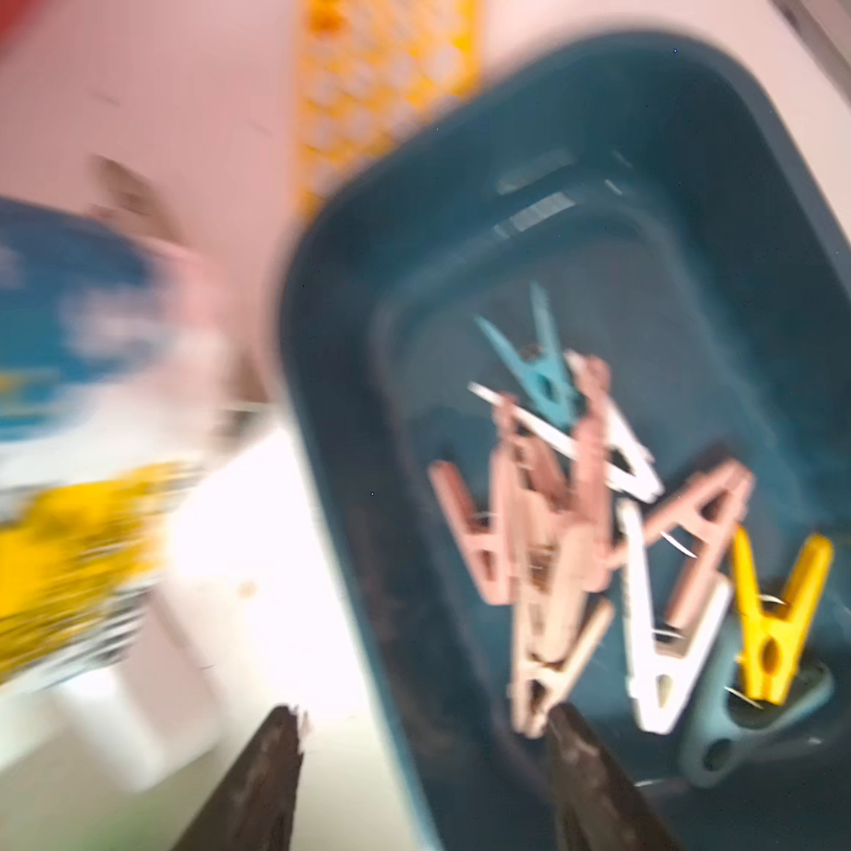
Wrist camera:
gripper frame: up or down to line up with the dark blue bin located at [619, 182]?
up

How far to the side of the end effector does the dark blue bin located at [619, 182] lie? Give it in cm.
7.9 cm right

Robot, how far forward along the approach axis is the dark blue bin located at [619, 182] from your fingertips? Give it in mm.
approx. 164 mm

